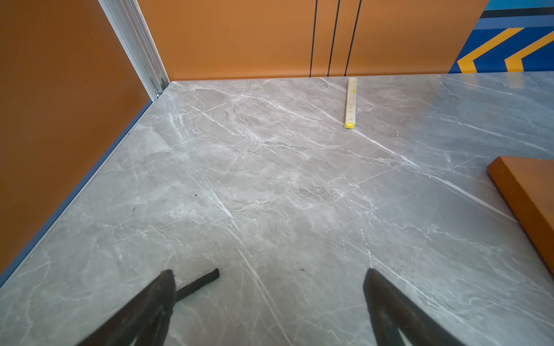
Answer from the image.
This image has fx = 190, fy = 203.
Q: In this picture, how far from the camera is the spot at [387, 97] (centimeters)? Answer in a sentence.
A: From where the picture was taken, the spot at [387, 97] is about 31.7 cm away.
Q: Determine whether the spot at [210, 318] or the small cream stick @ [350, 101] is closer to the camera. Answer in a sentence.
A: Of the spot at [210, 318] and the small cream stick @ [350, 101], the one in front from the camera's view is the spot at [210, 318].
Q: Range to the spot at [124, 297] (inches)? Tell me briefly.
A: The depth of the spot at [124, 297] is 6.2 in.
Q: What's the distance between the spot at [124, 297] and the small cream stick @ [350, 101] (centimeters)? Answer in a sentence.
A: The distance separating the spot at [124, 297] and the small cream stick @ [350, 101] is roughly 34.3 cm.
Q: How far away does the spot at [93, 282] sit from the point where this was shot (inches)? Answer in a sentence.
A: The range from the camera to the spot at [93, 282] is 6.6 in.
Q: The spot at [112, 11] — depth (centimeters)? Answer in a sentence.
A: Measured from the camera, the spot at [112, 11] is 33.2 cm away.
